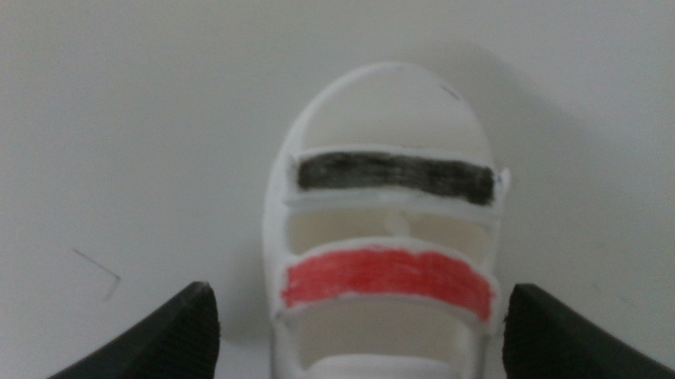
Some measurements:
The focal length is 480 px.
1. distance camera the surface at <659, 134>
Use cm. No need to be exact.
The surface at <659, 134> sits about 13 cm away.
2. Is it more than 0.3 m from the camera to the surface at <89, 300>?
No.
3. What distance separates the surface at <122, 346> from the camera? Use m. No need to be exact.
Around 0.08 m.
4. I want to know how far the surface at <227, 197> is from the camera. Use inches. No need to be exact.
That's 5 in.
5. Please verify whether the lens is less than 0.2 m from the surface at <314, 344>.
Yes.
